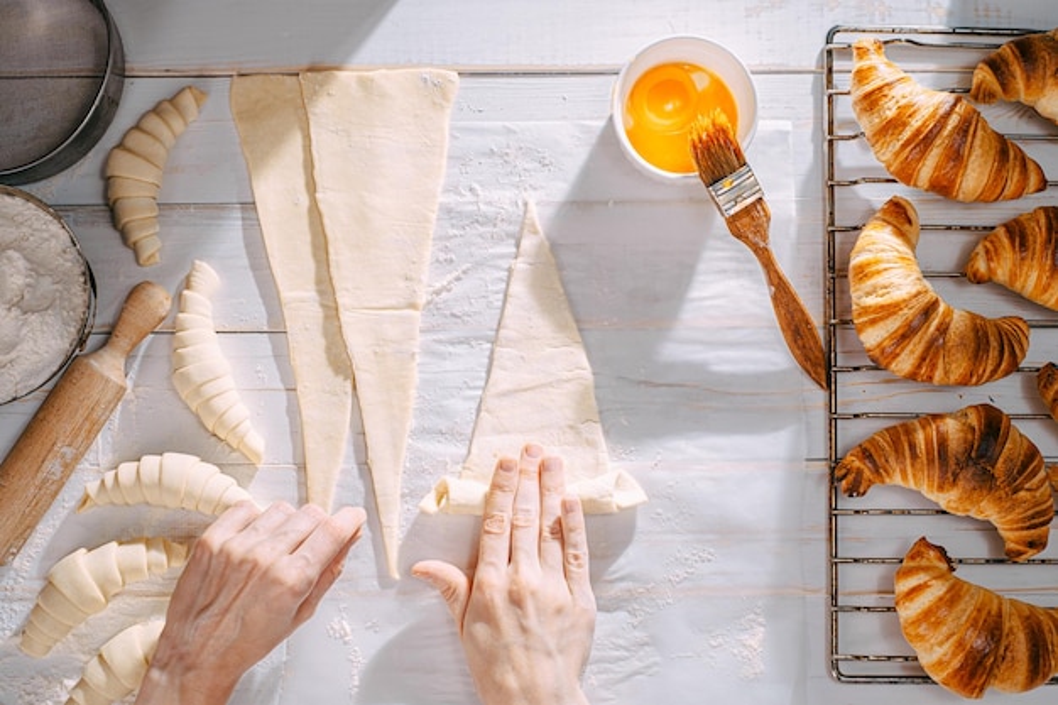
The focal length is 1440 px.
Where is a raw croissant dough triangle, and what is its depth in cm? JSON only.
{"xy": [382, 242], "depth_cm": 95.0}
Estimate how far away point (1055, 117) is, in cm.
94.2
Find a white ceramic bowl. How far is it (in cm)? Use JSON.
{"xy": [688, 56], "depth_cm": 93.5}
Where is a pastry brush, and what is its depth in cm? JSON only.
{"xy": [754, 232], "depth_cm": 92.5}
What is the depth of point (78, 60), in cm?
93.8
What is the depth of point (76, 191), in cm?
94.9
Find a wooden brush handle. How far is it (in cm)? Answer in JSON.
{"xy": [793, 318], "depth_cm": 93.1}
